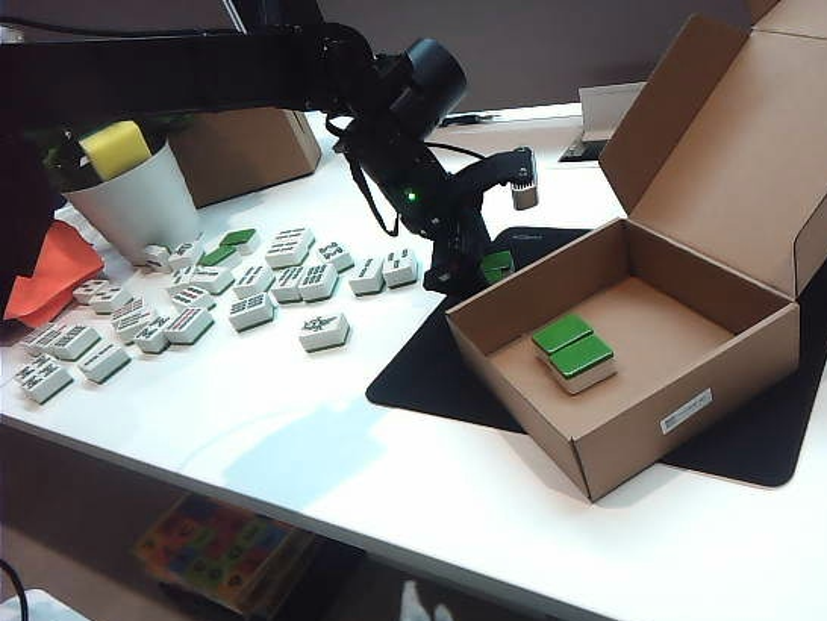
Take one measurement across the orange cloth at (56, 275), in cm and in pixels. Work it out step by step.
Physical span ≈ 13.9 cm
Endpoints: (26, 323), (82, 238)
Span in pixels = √((82 − 26)² + (323 − 238)²) = 102 px
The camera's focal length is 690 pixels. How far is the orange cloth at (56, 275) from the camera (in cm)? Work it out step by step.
Depth = focal length × physical span ÷ span in pixels = 690 × 13.9 ÷ 102 = 94.0 cm
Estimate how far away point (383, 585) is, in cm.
132.9
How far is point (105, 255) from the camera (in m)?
1.07
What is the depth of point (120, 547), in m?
1.61
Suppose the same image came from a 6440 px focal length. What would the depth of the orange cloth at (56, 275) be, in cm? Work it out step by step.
Depth = focal length × physical span ÷ span in pixels = 6440 × 13.9 ÷ 102 = 877.6 cm
